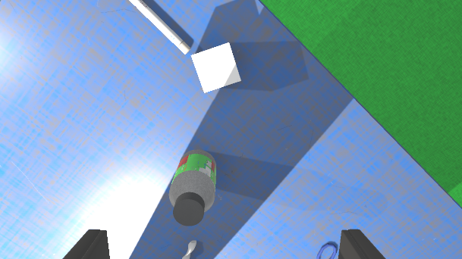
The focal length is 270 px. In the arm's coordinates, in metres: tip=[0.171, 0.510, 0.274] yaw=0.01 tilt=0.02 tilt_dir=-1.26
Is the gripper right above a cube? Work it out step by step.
Cube: pixel (216, 67)
Spot straight below the gripper: (222, 110)
Offset right in the image: about -0.006 m
Offset up in the image: about 0.056 m
Image right, in the arm's axes = (cos(yaw), sin(yaw)) = (cos(0.01), sin(0.01)) = (1.000, 0.010)
Image up, in the arm's axes = (-sin(yaw), cos(yaw)) = (-0.010, 1.000)
Move = offset right * image right + offset up * image up = -0.006 * (1.000, 0.010) + 0.056 * (-0.010, 1.000) = (-0.007, 0.056) m
New position = tip + move = (0.171, 0.510) + (-0.007, 0.056) = (0.164, 0.566) m
Distance to move = sqrt((-0.007)^2 + 0.056^2) = 0.056 m
Lined up (within 0.02 m)? 0.056 >= 0.02, so no
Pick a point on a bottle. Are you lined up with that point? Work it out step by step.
Bottle: pixel (193, 187)
Spot straight below the gripper: (222, 110)
Offset right in the image: about -0.030 m
Offset up in the image: about -0.060 m
Image right, in the arm's axes = (cos(yaw), sin(yaw)) = (cos(0.01), sin(0.01)) = (1.000, 0.010)
Image up, in the arm's axes = (-sin(yaw), cos(yaw)) = (-0.010, 1.000)
Move = offset right * image right + offset up * image up = -0.030 * (1.000, 0.010) + (-0.060) * (-0.010, 1.000) = (-0.029, -0.060) m
New position = tip + move = (0.171, 0.510) + (-0.029, -0.060) = (0.142, 0.450) m
Distance to move = sqrt((-0.029)^2 + (-0.060)^2) = 0.067 m
Lined up (within 0.02 m)? 0.067 >= 0.02, so no
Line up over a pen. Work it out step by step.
Pen: pixel (148, 12)
Spot straight below the gripper: (222, 110)
Offset right in the image: about -0.082 m
Offset up in the image: about 0.115 m
Image right, in the arm's axes = (cos(yaw), sin(yaw)) = (cos(0.01), sin(0.01)) = (1.000, 0.010)
Image up, in the arm's axes = (-sin(yaw), cos(yaw)) = (-0.010, 1.000)
Move = offset right * image right + offset up * image up = -0.082 * (1.000, 0.010) + 0.115 * (-0.010, 1.000) = (-0.083, 0.114) m
New position = tip + move = (0.171, 0.510) + (-0.083, 0.114) = (0.088, 0.624) m
Distance to move = sqrt((-0.083)^2 + 0.114^2) = 0.141 m
Lined up before moving (within 0.02 m)? 0.141 >= 0.02, so no
